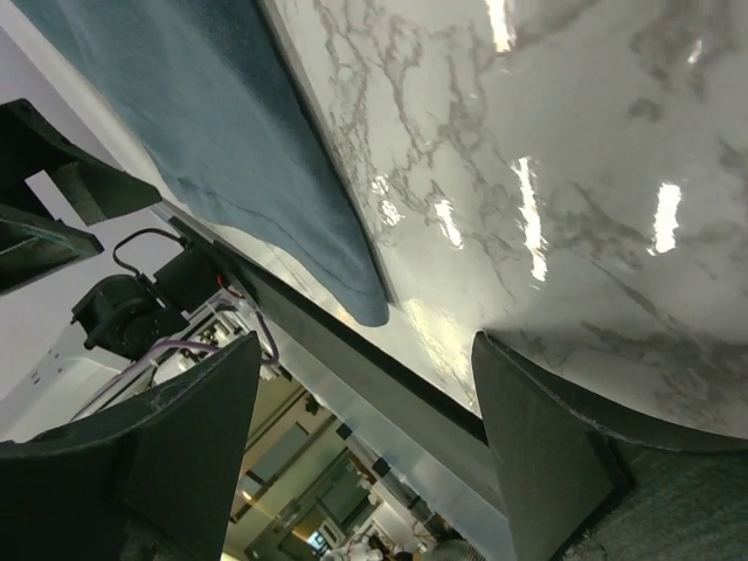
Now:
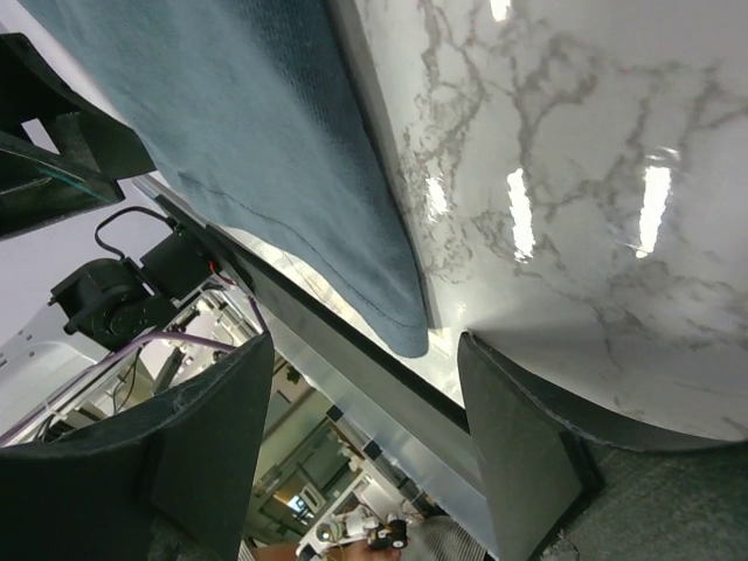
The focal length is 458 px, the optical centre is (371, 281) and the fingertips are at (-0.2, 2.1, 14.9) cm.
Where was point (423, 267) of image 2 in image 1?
[370, 235]
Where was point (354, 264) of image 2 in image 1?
[319, 242]
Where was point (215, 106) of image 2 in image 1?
[201, 112]
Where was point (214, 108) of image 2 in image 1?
[200, 114]
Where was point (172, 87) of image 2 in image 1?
[166, 98]
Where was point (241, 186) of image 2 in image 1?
[228, 184]
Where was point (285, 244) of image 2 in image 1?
[269, 236]
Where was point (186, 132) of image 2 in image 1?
[181, 139]
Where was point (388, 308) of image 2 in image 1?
[346, 277]
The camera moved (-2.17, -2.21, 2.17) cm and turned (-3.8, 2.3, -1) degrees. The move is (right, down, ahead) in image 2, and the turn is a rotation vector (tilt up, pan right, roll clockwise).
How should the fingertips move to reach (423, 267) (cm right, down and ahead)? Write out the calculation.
In image 1: (370, 235)
Lens distortion: small
With the camera's turn undone = (370, 235) rotated by (3.8, -2.3, 1) degrees = (353, 204)
Parallax in x = 353 - 423 = -70 px
Pixels from centre = 353 - 371 = -18 px
Depth = (focal length * move right - pixels from centre * move ahead) / parallax = (458 * (-2.17) - (-18) * 2.17) / (-70) = (-993.86 - (-39.06)) / (-70) = -954.8 / (-70) = 13.6 cm
Right of the camera = (x - centre x) * depth / focal length = (423 - 371) * 13.6 / 458 = 1.5 cm
Down from the camera = (y - centre y) * depth / focal length = (267 - 281) * 13.6 / 458 = -0.4 cm
From the fingertips = (right, down, depth) - fingertips = (1.5, -0.4, 13.6) - (-0.2, 2.1, 14.9) = (1.7, -2.5, -1.3) cm
Is that point where the fingertips would close? no
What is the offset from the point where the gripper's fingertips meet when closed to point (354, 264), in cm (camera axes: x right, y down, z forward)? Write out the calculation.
In image 1: (319, 242)
Lens distortion: small
With the camera's turn undone = (319, 242) rotated by (3.8, -2.3, 1) degrees = (301, 210)
Parallax in y = 210 - 264 = -54 px
Pixels from centre = 210 - 281 = -71 px
Depth = (focal length * move down - pixels from centre * move ahead) / parallax = (458 * (-2.21) - (-71) * 2.17) / (-54) = (-1012.18 - (-154.07)) / (-54) = -858.11 / (-54) = 15.9 cm
Right of the camera = (x - centre x) * depth / focal length = (354 - 371) * 15.9 / 458 = -0.6 cm
Down from the camera = (y - centre y) * depth / focal length = (264 - 281) * 15.9 / 458 = -0.6 cm
From the fingertips = (right, down, depth) - fingertips = (-0.6, -0.6, 15.9) - (-0.2, 2.1, 14.9) = (-0.4, -2.7, 1.0) cm
Is that point where the fingertips would close? no
